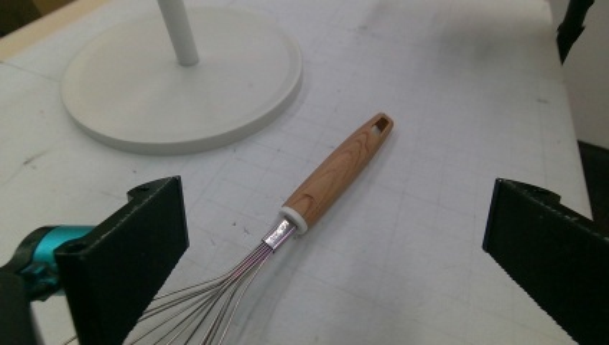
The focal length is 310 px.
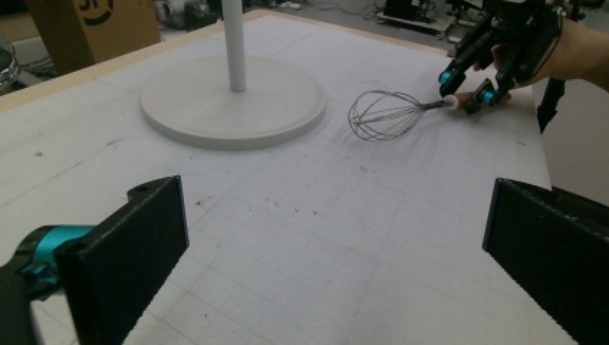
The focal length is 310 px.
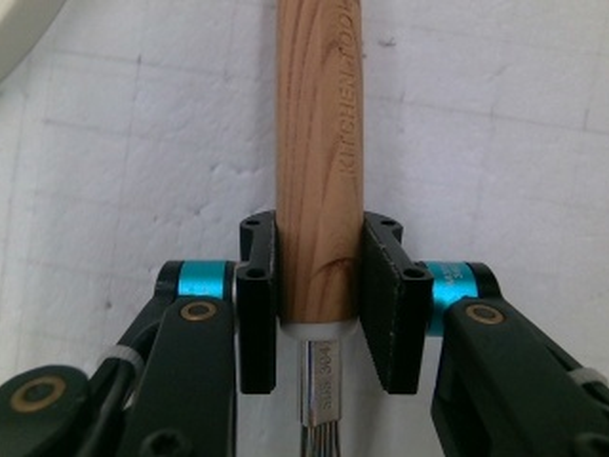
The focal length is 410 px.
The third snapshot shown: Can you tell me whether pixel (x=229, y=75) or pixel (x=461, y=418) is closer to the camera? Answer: Going with pixel (x=461, y=418).
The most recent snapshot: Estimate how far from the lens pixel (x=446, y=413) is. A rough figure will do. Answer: Maybe 71 millimetres.
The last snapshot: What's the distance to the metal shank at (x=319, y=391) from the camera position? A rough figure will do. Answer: The metal shank at (x=319, y=391) sits about 83 millimetres away.
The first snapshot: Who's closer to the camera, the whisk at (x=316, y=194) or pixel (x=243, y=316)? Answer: The closer one is pixel (x=243, y=316).
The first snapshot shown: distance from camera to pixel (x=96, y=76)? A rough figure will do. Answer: Roughly 268 millimetres.
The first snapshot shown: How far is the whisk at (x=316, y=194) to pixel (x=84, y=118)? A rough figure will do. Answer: That's roughly 189 millimetres.
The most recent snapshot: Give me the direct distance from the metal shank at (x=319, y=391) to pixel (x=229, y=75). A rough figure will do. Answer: Straight line: 81 millimetres.
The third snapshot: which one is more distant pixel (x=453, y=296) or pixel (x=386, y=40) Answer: The farther one is pixel (x=386, y=40).
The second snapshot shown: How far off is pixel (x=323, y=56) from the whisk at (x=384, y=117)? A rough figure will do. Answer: It comes to 191 millimetres.
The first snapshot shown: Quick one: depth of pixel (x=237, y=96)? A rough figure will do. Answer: Maybe 258 millimetres.
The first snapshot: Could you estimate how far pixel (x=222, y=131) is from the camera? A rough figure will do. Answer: It's roughly 232 millimetres from the lens.
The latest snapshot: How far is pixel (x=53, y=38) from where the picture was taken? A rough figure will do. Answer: Pixel (x=53, y=38) sits about 107 millimetres away.
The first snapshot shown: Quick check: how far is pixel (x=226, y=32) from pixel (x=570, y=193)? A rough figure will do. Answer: Best guess: 331 millimetres.
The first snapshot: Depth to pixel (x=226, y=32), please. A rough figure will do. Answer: Somewhere near 320 millimetres.
